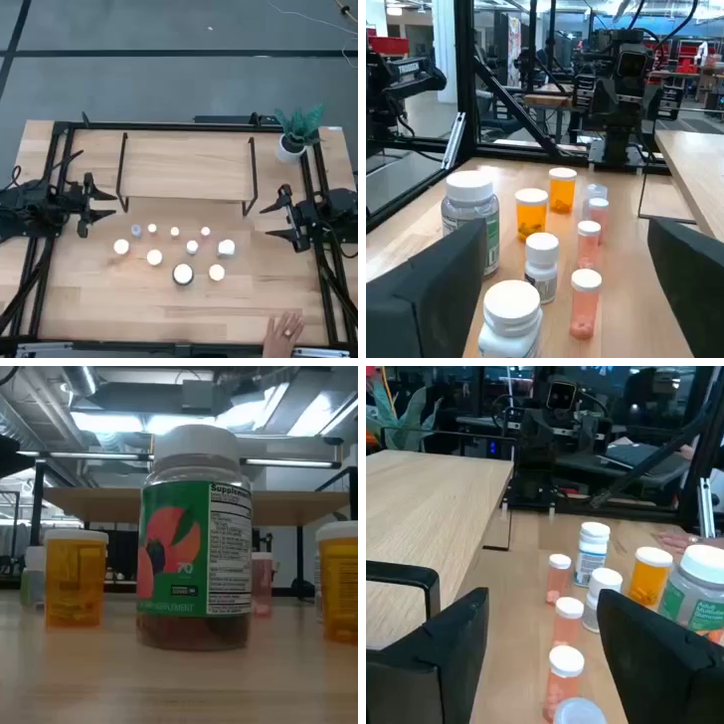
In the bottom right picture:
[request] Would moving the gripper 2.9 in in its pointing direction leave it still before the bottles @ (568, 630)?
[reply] Yes.
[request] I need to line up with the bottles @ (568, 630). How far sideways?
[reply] Right by 4.0 cm.
